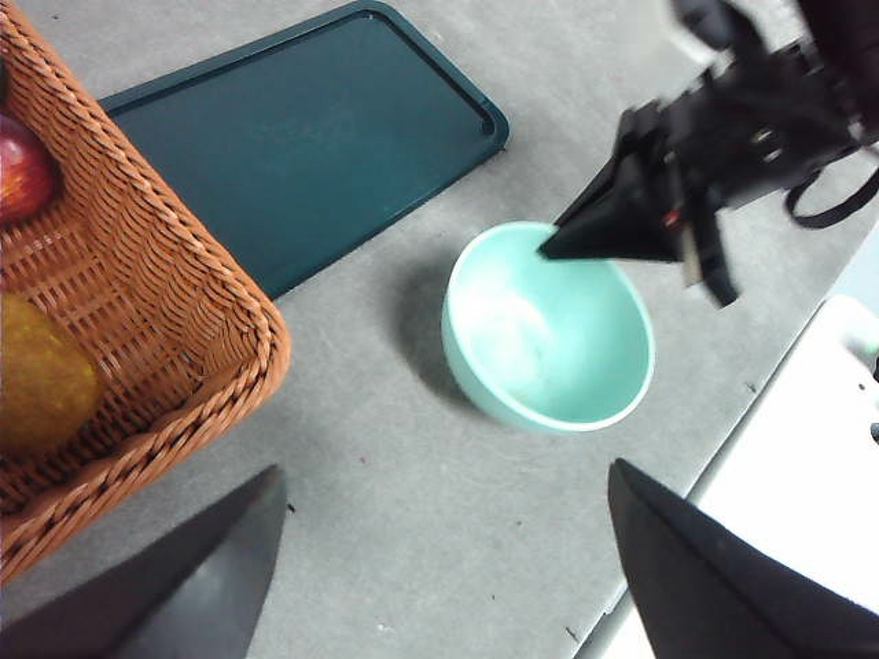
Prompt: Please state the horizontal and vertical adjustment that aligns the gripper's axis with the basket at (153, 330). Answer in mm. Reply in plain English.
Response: In the tool frame, pointing the fingers straight at the basket at (153, 330) calls for a shift of 155 mm left and 43 mm down.

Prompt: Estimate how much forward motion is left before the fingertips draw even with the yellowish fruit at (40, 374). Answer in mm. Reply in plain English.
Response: 128 mm or so.

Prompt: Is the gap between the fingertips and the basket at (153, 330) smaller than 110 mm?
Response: No

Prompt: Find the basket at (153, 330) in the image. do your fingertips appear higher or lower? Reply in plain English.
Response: In the image, the fingertips appear lower than the basket at (153, 330).

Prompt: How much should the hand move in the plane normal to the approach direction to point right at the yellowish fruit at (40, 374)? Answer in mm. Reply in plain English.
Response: Move the gripper 168 mm left and 35 mm down.

